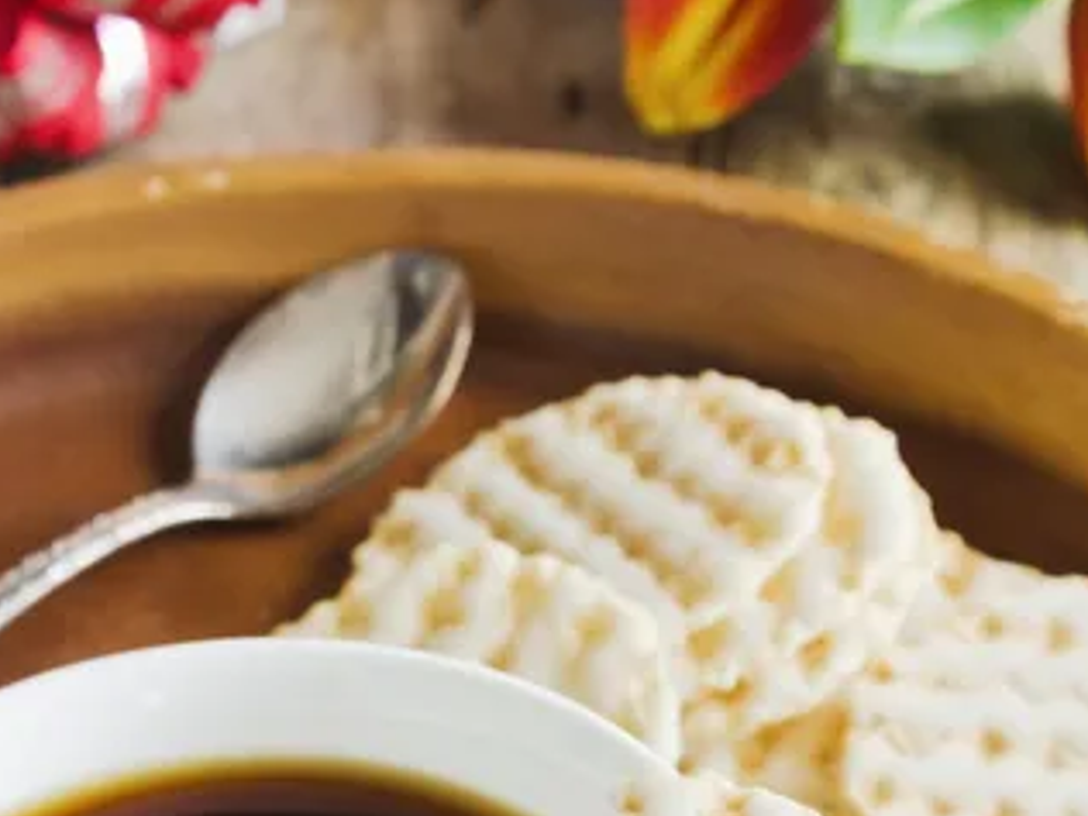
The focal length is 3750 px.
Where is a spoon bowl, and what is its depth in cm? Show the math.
Location: (335, 383)
Opposite edges: (204, 487), (459, 270)
Apparent size = √((459 - 204)² + (487 - 270)²) = 335 px
True size ≈ 4.9 cm
Depth = focal length · true size / apparent size = 3750 · 4.9 / 335 = 54.9 cm
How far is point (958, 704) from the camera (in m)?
0.51
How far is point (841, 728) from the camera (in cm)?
51.1
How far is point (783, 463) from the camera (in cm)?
52.3
